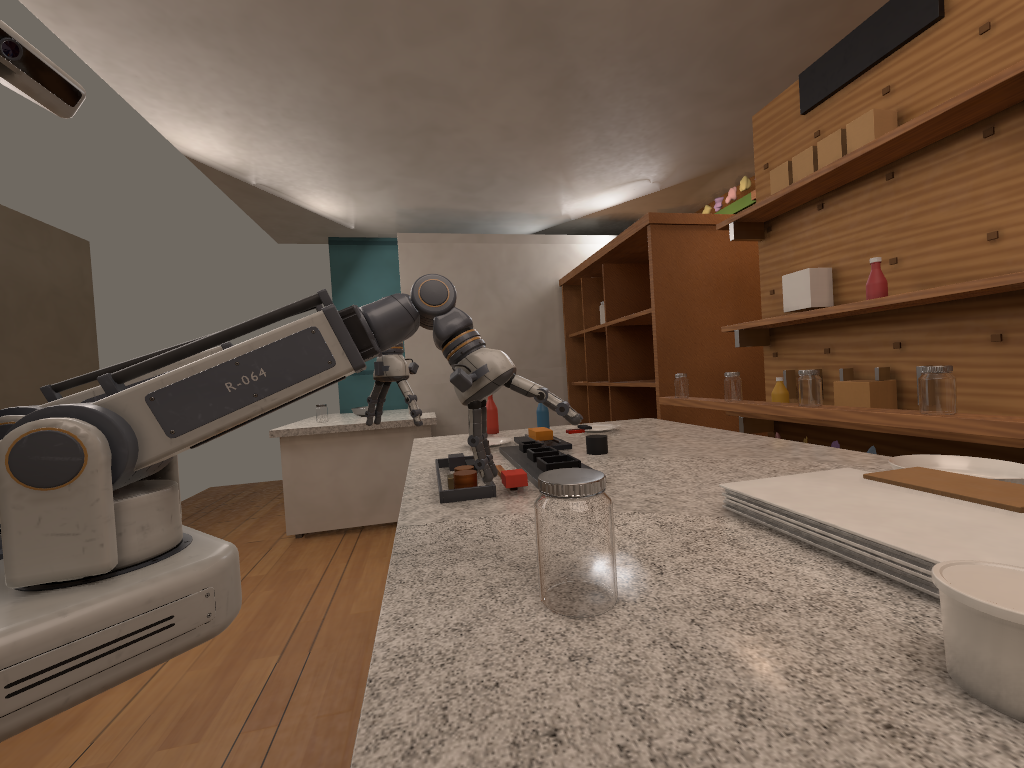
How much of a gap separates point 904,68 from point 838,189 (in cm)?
41.1

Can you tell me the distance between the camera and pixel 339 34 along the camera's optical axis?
201.0cm

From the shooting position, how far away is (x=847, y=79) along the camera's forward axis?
167.1cm

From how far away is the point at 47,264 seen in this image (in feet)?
13.609

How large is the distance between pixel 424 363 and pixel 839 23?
362.8 cm

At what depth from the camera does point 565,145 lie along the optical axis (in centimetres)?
311.1

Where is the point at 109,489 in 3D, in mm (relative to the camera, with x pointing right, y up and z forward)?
(-408, -107, 419)

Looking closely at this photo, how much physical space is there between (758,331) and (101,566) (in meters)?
2.458

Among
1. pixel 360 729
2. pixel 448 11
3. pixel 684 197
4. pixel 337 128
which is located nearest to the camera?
pixel 360 729

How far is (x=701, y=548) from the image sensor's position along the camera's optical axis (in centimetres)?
65.8

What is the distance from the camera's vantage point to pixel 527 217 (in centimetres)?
448.5

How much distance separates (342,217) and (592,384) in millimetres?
3009

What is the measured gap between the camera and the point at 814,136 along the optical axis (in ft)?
6.031

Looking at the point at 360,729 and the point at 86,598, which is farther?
the point at 86,598

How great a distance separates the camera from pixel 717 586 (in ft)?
1.780

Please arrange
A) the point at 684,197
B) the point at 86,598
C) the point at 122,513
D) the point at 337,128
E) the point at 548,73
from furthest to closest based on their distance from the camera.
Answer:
1. the point at 684,197
2. the point at 337,128
3. the point at 548,73
4. the point at 122,513
5. the point at 86,598

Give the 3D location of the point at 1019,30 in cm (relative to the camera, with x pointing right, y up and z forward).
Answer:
(149.0, 103.8, 121.4)

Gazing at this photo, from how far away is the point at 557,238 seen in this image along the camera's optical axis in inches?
172.58

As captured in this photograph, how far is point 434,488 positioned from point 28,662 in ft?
2.645

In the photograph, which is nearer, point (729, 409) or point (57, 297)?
point (729, 409)

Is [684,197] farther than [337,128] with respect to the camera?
Yes

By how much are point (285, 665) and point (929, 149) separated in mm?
3254

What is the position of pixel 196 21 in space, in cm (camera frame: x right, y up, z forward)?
(-144.5, 166.0, 189.4)
